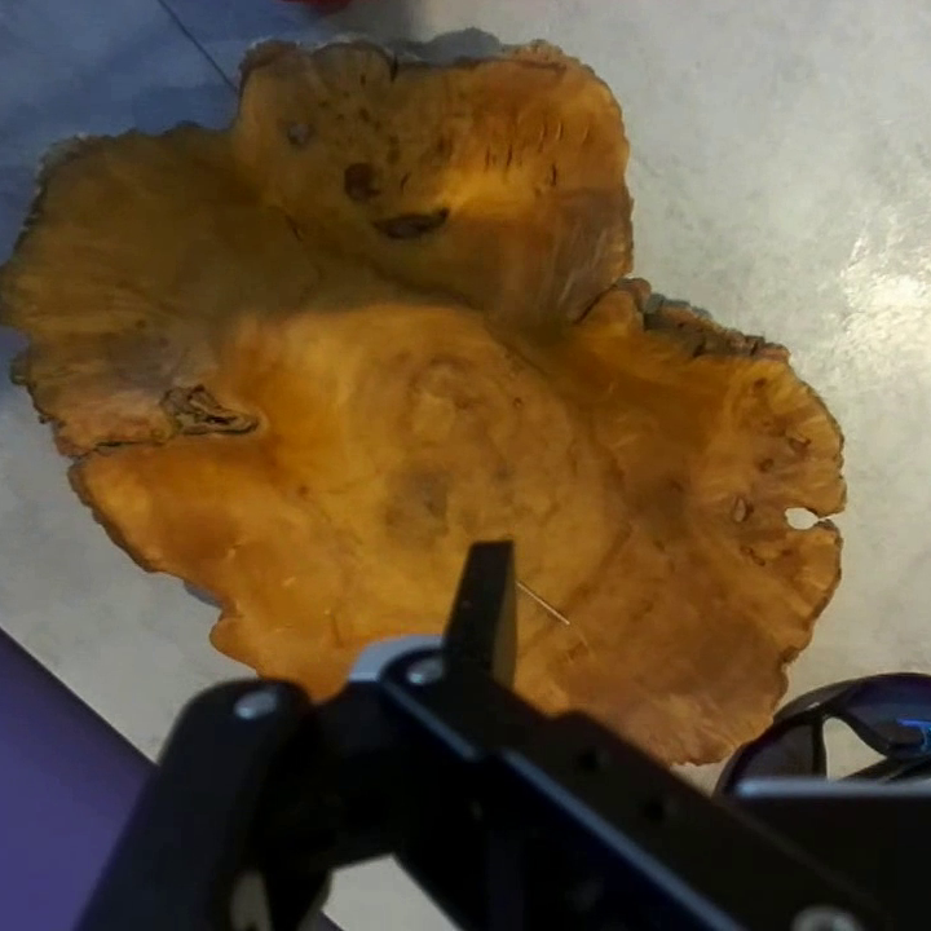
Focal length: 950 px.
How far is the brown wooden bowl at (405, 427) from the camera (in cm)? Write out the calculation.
True size ~ 19.7 cm
Edge pixels: (194, 589), (643, 280)
Apparent size = sqrt((643 - 194)**2 + (589 - 280)**2) = 545 px
Depth = focal length * true size / apparent size = 950 * 19.7 / 545 = 34.3 cm
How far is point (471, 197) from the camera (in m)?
0.325
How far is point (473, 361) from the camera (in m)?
0.359
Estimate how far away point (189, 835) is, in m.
0.088
